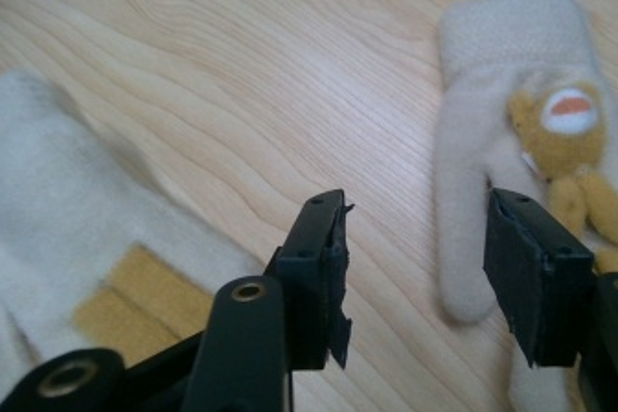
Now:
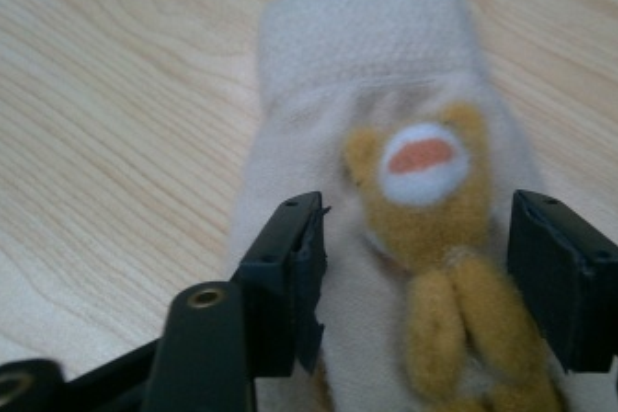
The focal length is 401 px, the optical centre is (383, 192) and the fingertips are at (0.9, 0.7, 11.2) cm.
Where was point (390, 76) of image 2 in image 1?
[539, 62]
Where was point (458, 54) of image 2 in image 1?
[582, 53]
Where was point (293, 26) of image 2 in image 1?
[471, 24]
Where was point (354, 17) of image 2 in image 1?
[514, 22]
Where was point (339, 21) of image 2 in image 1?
[504, 23]
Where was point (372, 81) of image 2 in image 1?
[527, 64]
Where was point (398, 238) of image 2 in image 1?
[553, 154]
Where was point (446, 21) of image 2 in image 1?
[574, 30]
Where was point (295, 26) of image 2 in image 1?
[473, 24]
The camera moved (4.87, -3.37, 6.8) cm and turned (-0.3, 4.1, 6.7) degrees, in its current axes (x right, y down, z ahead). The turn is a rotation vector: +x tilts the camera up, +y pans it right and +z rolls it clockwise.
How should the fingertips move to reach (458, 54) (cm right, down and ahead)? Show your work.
In image 1: (582, 53)
Lens distortion: small
With the camera's turn undone = (582, 53) rotated by (0.3, -4.1, -6.7) degrees = (531, 35)
Shift in x = 531 - 458 = 73 px
Pixels from centre = 531 - 383 = 148 px
Depth = (focal length * move right - pixels from centre * move ahead) / shift = (401 * 4.87 - 148 * 6.8) / 73 = (1952.87 - 1006.4) / 73 = 946.47 / 73 = 13.0 cm
Right of the camera = (x - centre x) * depth / focal length = (458 - 383) * 13.0 / 401 = 2.4 cm
Down from the camera = (y - centre y) * depth / focal length = (54 - 192) * 13.0 / 401 = -4.5 cm
Offset = (right, down, depth) - fingertips = (2.4, -4.5, 13.0) - (0.9, 0.7, 11.2) = (1.5, -5.2, 1.8) cm
Between the fingers? no
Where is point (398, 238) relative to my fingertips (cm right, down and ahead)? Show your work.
In image 1: (553, 154)
Lens distortion: small
With the camera's turn undone = (553, 154) rotated by (0.3, -4.1, -6.7) degrees = (515, 135)
Shift in x = 515 - 398 = 117 px
Pixels from centre = 515 - 383 = 132 px
Depth = (focal length * move right - pixels from centre * move ahead) / shift = (401 * 4.87 - 132 * 6.8) / 117 = (1952.87 - 897.6) / 117 = 1055.27 / 117 = 9.0 cm
Right of the camera = (x - centre x) * depth / focal length = (398 - 383) * 9.0 / 401 = 0.3 cm
Down from the camera = (y - centre y) * depth / focal length = (238 - 192) * 9.0 / 401 = 1.0 cm
Offset = (right, down, depth) - fingertips = (0.3, 1.0, 9.0) - (0.9, 0.7, 11.2) = (-0.6, 0.3, -2.2) cm
Between the fingers? yes
